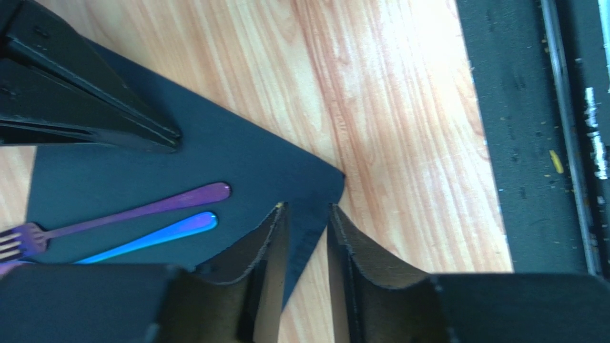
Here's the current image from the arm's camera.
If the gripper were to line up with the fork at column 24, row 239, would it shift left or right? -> left
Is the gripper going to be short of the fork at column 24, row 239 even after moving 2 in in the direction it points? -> no
